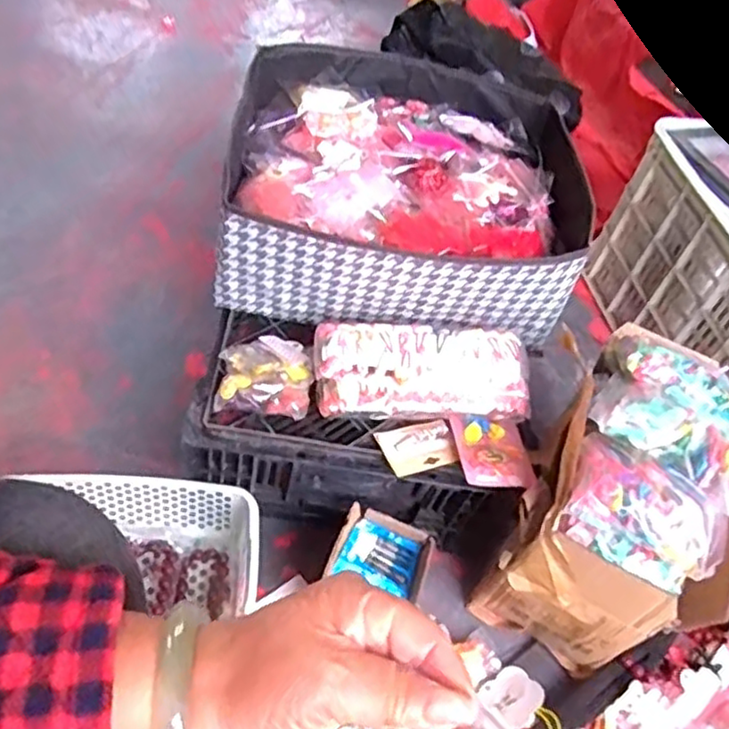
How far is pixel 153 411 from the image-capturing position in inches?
36.72

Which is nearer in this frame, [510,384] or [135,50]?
[510,384]

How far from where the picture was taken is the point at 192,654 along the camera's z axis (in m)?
0.265

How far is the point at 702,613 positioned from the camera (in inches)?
25.04

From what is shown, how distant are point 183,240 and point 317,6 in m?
0.859

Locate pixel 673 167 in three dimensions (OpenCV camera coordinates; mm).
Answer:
(459, -292, 1017)

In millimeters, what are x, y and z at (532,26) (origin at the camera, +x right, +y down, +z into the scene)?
(434, -874, 1768)

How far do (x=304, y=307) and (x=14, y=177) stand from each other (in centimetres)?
75.9

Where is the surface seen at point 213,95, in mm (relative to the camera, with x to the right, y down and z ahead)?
(-298, -530, 1350)

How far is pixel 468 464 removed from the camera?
0.724 metres

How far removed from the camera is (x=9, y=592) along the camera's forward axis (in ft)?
0.871

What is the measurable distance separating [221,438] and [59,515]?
1.177 feet

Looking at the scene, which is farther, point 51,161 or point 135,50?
point 135,50

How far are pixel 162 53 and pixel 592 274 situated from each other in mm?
1013

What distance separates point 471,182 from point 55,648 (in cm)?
66.8

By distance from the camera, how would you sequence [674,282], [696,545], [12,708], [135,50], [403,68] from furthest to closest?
[135,50]
[674,282]
[403,68]
[696,545]
[12,708]

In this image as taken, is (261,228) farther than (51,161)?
No

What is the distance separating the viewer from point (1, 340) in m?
0.972

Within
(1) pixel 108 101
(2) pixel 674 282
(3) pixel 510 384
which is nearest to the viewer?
(3) pixel 510 384

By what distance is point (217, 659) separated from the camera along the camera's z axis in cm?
25.8

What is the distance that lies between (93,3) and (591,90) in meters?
1.176

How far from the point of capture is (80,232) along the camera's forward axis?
1165 millimetres

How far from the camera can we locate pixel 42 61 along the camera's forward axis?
1341 millimetres
